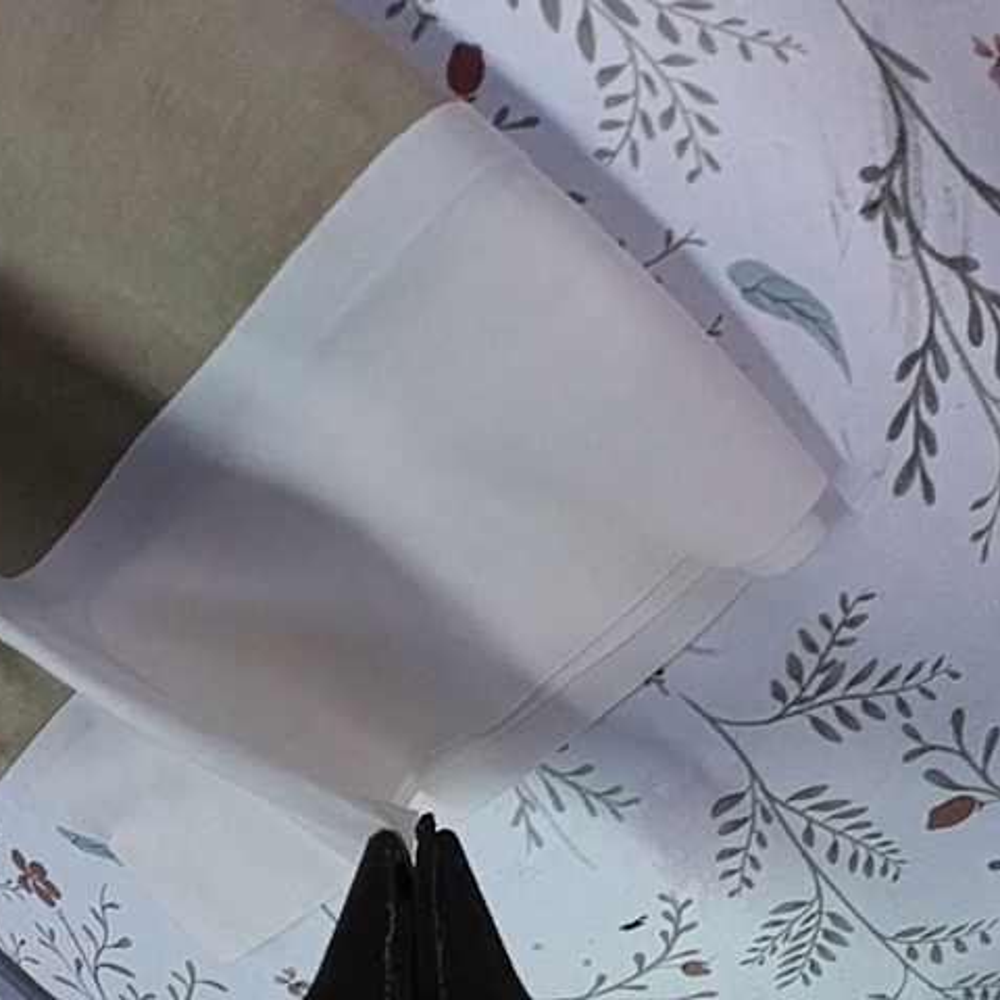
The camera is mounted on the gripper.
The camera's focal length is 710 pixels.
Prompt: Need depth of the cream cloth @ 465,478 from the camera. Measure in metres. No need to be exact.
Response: 0.11 metres

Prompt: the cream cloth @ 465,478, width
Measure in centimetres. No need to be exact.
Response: 9 centimetres

